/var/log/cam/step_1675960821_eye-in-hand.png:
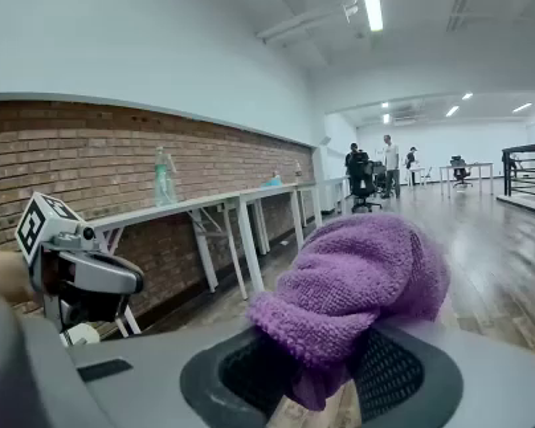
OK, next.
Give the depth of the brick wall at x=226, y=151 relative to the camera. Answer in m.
The camera is 2.03 metres from the brick wall at x=226, y=151.
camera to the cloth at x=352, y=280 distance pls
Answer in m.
Its depth is about 0.07 metres.
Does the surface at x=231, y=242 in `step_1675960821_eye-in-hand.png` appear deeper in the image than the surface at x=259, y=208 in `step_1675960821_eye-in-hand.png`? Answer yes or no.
No.
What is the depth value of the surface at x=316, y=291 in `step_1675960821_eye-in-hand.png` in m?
It's 0.07 metres away.
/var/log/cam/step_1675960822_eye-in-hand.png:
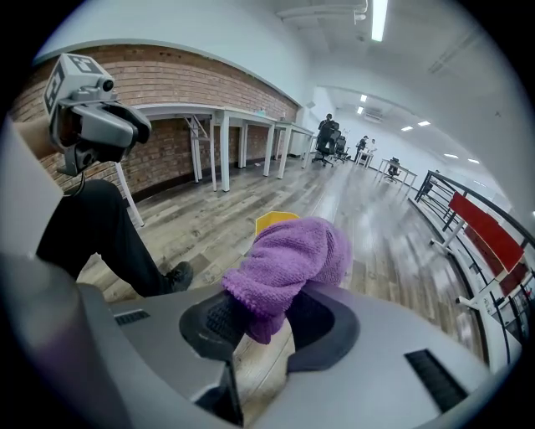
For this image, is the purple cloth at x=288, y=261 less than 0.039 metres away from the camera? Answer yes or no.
No.
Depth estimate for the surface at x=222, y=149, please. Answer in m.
Maybe 0.98 metres.
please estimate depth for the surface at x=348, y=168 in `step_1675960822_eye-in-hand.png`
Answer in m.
That's 3.69 metres.
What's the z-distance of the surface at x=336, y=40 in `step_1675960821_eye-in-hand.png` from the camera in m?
It's roughly 2.69 metres from the lens.
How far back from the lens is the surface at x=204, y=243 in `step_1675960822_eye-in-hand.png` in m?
Somewhere near 0.69 metres.
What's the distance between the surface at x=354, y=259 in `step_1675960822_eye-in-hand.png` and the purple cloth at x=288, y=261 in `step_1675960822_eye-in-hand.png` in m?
Best guess: 0.89 metres.
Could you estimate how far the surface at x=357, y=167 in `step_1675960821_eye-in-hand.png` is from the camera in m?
The camera is 3.44 metres from the surface at x=357, y=167 in `step_1675960821_eye-in-hand.png`.
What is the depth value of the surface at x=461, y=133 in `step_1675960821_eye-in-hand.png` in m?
3.55 metres.
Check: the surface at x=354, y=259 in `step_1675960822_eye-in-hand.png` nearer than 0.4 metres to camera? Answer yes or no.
No.
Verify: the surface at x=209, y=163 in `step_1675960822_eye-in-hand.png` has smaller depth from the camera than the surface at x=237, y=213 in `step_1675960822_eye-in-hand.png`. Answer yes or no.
No.
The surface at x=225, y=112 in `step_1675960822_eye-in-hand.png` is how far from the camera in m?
Depth: 0.79 metres.
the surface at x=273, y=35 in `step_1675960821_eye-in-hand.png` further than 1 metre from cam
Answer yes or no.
Yes.
